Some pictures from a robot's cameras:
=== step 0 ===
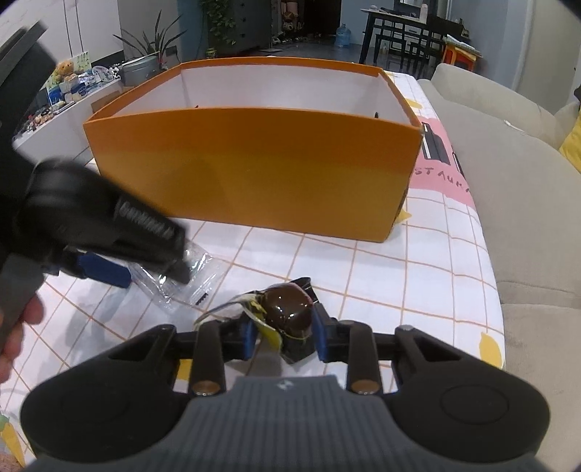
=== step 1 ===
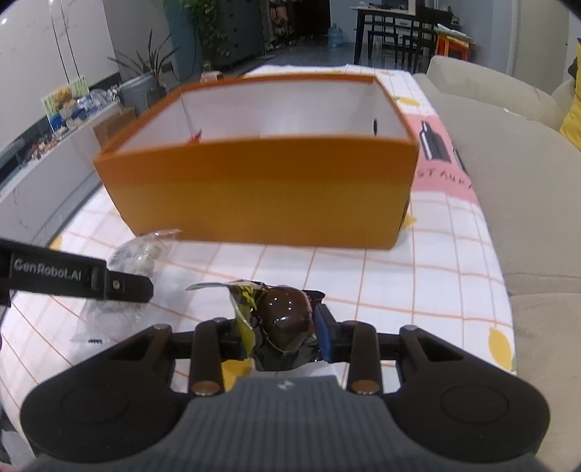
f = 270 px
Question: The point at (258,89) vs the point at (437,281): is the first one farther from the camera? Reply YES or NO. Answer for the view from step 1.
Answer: YES

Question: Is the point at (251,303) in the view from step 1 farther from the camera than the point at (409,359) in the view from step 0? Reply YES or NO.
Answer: YES

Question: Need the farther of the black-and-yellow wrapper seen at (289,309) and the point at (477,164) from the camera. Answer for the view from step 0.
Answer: point at (477,164)

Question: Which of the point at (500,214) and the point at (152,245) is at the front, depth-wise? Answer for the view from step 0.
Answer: point at (152,245)

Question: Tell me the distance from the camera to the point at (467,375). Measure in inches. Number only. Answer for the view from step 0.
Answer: 2.1

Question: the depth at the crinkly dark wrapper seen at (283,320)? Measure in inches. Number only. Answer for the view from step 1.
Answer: 4.8

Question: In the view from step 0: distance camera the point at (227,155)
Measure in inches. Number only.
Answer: 7.6

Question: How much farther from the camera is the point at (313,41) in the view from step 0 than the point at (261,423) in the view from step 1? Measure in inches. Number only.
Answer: 148.4

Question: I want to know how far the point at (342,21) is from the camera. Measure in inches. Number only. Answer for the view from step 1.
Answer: 131.7

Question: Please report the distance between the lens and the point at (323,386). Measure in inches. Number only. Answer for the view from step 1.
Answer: 2.2

